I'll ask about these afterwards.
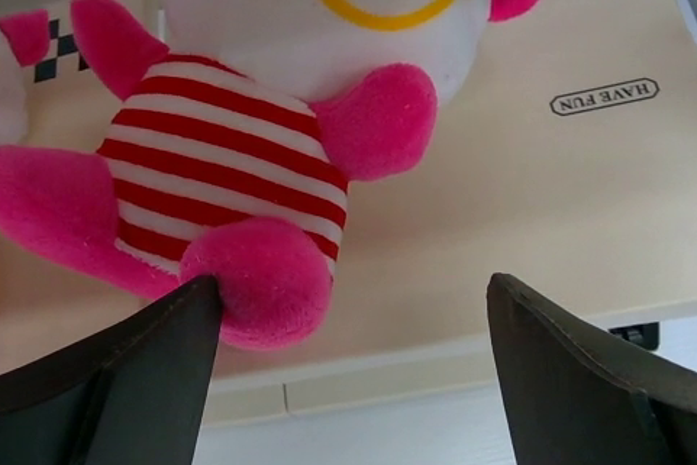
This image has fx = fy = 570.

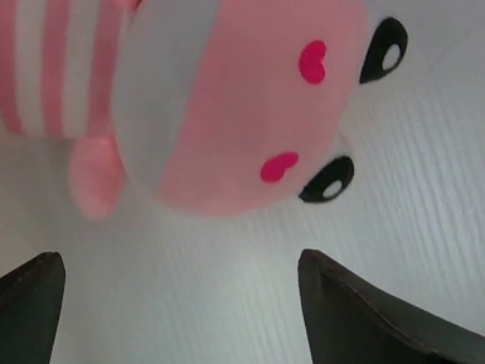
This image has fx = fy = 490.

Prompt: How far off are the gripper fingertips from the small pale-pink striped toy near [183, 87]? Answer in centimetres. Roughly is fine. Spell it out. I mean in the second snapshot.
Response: Six centimetres

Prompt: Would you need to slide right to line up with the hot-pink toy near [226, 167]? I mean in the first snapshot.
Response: No

